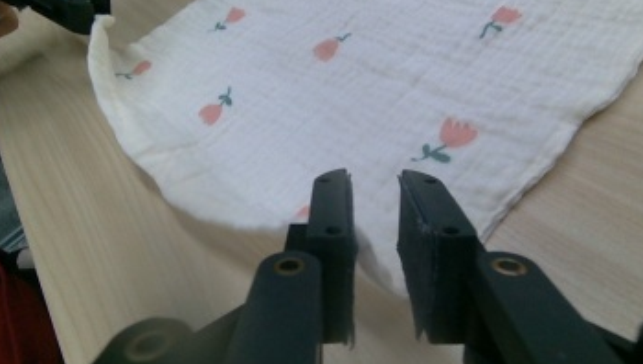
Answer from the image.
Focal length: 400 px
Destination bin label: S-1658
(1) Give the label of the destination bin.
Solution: The destination bin is labelled S-1658.
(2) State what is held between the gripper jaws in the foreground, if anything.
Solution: Nothing; the jaws are open
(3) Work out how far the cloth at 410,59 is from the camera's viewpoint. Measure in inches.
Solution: 7.9 in
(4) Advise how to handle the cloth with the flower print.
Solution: Pinch it gently by an edge or corner and move it slowly so the thin fabric doesn't bunch up or snag.
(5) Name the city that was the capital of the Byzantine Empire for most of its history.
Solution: Constantinople was the capital of the Byzantine Empire for most of its history.
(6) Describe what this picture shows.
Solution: A white cloth printed with pink tulips lies on a light wooden surface in front of a dark gripper's open jaws, while another dark gripper at the top left is at one corner of the cloth.
